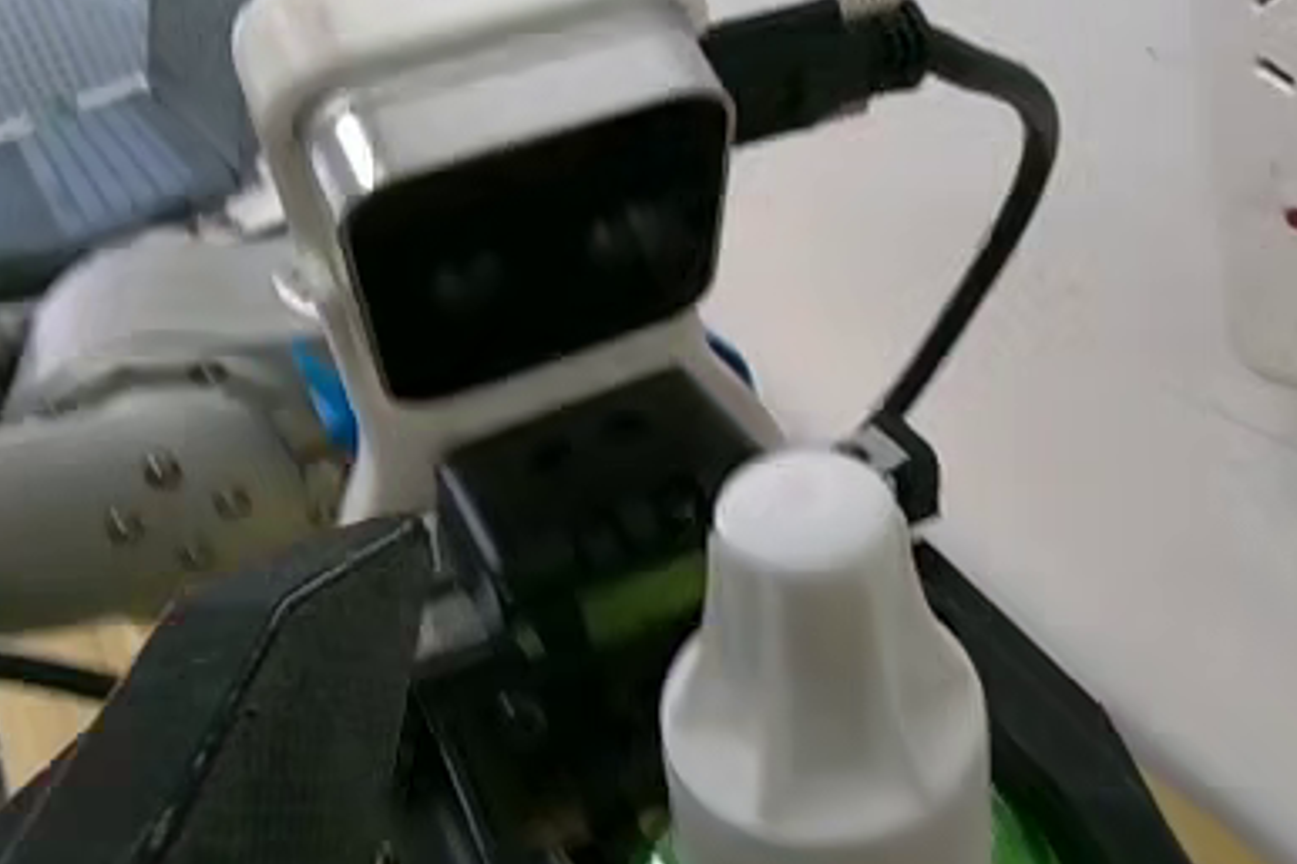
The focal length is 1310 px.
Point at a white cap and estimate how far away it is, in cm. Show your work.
Pixel: (824, 704)
Edges: (662, 723), (981, 705)
Size in the image = √((981 - 662)² + (723 - 705)²) = 320 px
Real size ≈ 2.6 cm
Distance from the camera = focal length × real size / size in the image = 1310 × 2.6 / 320 = 10.6 cm
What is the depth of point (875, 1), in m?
0.168
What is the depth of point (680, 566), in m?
0.156
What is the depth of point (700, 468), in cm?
16.6
